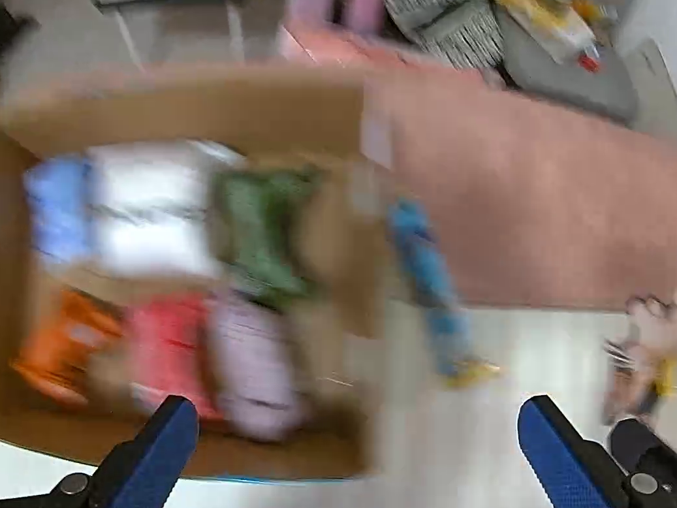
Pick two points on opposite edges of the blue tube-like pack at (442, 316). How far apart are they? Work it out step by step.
Physical size ≈ 17.8 cm
Opposite edges: (390, 205), (474, 383)
Size in pixels = √((474 - 390)² + (383 - 205)²) = 197 px
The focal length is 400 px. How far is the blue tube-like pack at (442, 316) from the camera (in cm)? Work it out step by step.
Depth = focal length · physical size / size in pixels = 400 · 17.8 / 197 = 36.1 cm
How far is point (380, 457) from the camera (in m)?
0.324
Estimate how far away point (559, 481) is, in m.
0.080
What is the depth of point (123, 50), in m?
1.110
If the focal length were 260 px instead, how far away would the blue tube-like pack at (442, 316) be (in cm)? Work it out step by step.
Depth = focal length · physical size / size in pixels = 260 · 17.8 / 197 = 23.5 cm
